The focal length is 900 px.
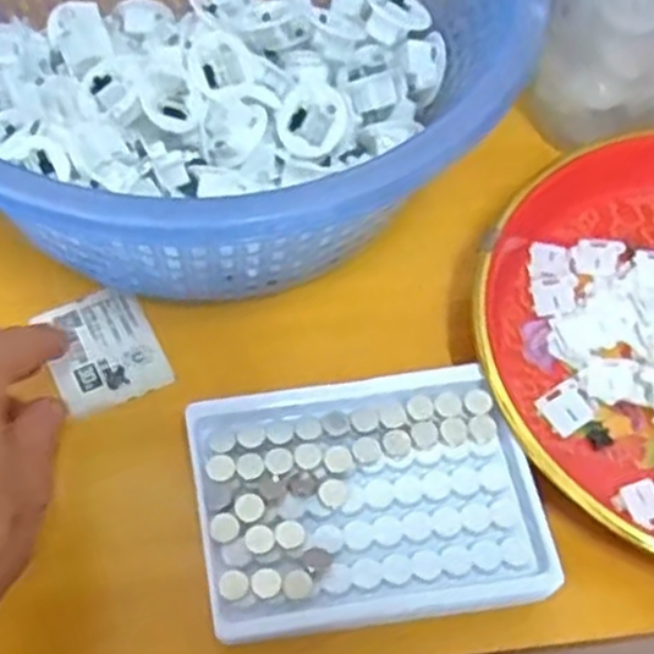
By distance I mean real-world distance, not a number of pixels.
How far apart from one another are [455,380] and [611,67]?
6.56 inches

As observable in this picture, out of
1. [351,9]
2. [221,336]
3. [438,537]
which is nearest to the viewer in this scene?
[438,537]

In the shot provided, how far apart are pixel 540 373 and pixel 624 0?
0.507 feet

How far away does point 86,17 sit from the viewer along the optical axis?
1.475ft

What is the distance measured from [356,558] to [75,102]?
9.64 inches

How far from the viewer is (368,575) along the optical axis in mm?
331

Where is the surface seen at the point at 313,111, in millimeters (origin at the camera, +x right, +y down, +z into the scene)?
(-7, -98, 439)

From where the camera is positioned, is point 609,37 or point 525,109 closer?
point 609,37

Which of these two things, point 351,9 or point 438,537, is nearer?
point 438,537

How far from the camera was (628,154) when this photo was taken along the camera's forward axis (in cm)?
45.9

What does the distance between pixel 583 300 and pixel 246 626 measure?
216 millimetres

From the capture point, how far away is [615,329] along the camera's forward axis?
41.6cm

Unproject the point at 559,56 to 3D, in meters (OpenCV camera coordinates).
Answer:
(0.105, -0.122, 0.447)

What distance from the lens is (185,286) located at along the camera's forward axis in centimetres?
38.1

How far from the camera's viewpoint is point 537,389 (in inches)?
15.81

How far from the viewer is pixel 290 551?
0.329 metres

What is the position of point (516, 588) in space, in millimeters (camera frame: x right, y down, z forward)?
(71, 98, 335)

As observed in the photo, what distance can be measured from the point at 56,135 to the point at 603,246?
0.253m

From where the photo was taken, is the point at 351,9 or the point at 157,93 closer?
the point at 157,93

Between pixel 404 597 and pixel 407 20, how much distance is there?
280mm

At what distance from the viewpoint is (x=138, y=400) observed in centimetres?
38.8

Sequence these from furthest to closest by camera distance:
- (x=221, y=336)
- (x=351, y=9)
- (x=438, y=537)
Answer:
(x=351, y=9)
(x=221, y=336)
(x=438, y=537)

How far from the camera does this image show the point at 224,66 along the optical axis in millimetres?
451
